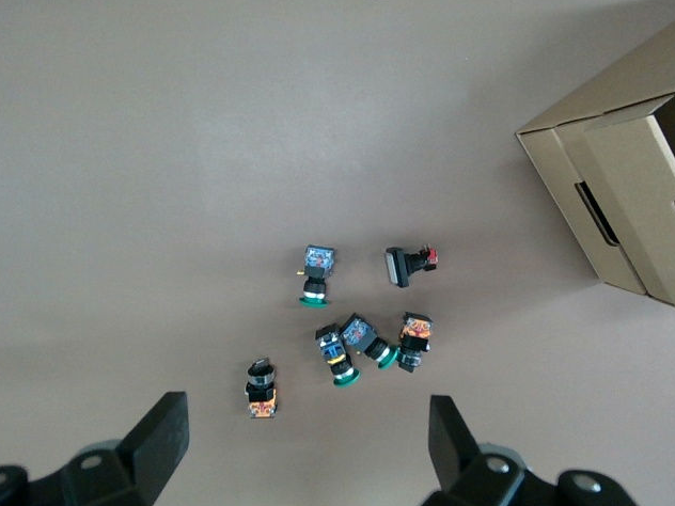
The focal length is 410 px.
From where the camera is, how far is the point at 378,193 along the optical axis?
1.786 ft

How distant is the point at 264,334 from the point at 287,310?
0.157 ft

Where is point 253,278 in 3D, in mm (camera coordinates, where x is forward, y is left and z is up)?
(557, 113, -34)

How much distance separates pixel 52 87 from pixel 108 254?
21.7 cm

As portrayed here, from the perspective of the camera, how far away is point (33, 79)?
1.669 ft

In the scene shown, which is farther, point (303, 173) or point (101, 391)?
point (101, 391)

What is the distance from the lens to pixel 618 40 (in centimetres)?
52.4

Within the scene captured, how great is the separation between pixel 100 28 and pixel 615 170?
1.970 ft

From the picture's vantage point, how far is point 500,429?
1.983 feet

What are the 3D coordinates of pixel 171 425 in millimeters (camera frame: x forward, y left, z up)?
(135, 54, -57)

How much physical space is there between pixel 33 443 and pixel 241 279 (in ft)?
1.262

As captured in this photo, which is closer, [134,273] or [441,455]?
[441,455]

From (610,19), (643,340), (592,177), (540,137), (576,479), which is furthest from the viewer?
(643,340)

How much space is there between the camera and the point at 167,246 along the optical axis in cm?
54.6

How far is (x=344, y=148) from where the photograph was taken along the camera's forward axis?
1.753ft

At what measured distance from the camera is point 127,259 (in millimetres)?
548

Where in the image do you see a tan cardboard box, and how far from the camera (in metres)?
(621, 184), 0.399 metres

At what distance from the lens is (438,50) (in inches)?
20.43
